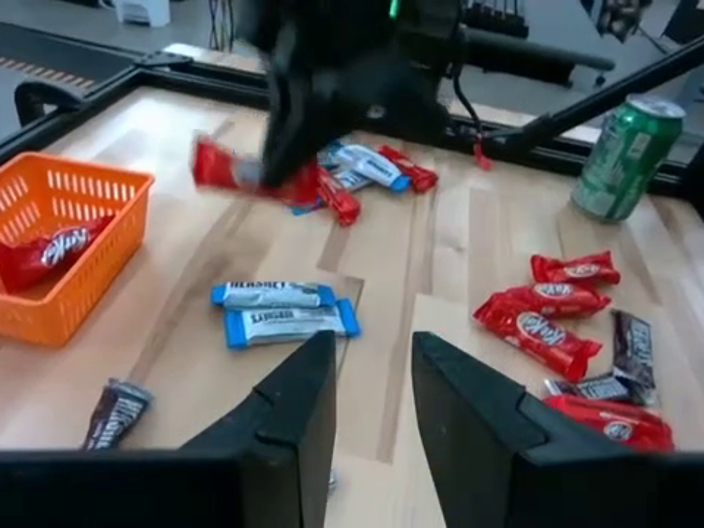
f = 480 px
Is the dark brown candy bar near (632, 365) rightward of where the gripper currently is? yep
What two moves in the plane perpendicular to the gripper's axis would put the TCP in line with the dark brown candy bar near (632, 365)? Right: 21.4 cm; down: 13.4 cm.
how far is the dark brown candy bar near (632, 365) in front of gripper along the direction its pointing Approx. 21.2 cm.
